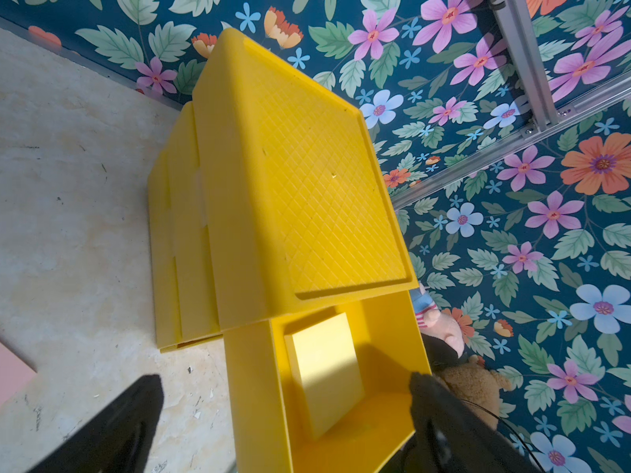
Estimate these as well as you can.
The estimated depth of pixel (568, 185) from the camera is 63 centimeters.
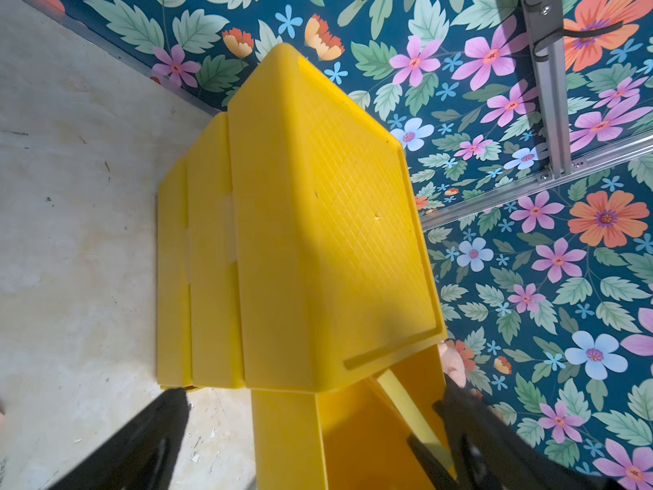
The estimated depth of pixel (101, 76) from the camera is 30 centimeters.
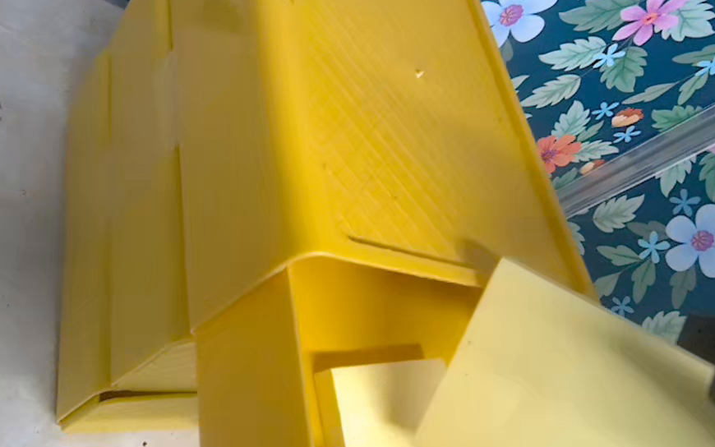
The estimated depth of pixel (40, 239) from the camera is 32 centimeters.
